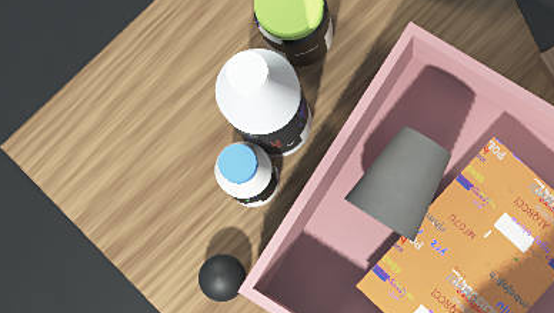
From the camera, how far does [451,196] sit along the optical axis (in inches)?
36.07

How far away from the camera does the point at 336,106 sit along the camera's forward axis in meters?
0.971

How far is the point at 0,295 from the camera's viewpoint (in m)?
1.766

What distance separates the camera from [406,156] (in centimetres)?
87.5

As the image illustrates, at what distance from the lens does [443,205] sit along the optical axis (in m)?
0.916

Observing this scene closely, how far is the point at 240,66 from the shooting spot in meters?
0.793

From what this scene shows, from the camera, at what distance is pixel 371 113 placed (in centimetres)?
93.7

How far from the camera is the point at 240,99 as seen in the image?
0.816 m

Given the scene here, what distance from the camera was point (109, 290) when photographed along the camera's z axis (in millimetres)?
1748
